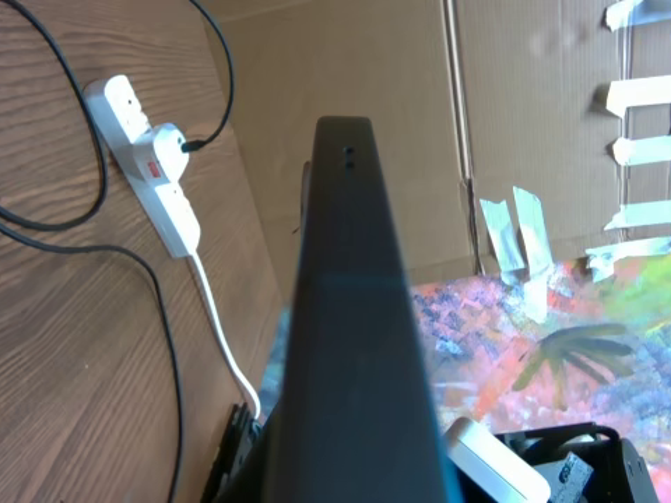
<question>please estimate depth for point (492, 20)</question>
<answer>80.8 cm</answer>
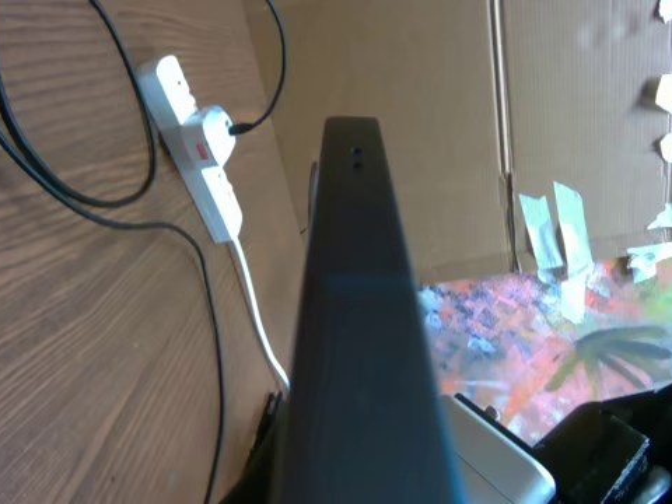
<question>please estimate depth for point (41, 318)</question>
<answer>27.6 cm</answer>
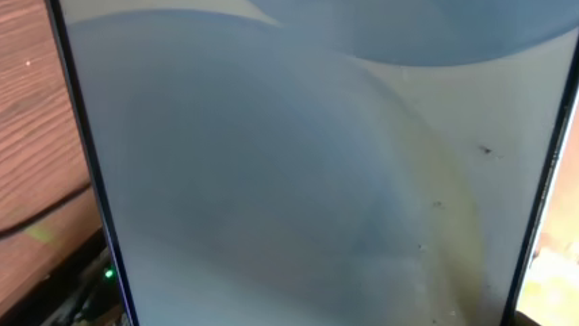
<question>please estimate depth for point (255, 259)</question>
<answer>8.2 cm</answer>
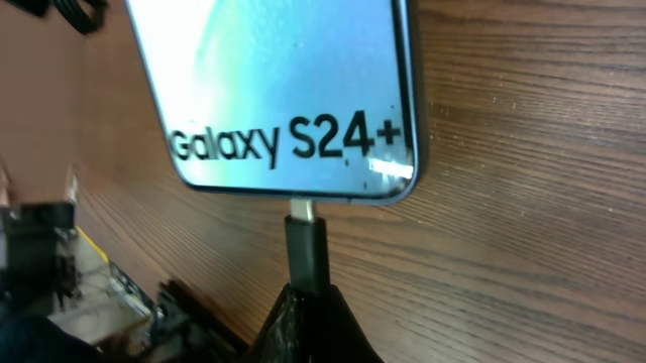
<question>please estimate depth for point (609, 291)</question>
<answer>18.6 cm</answer>
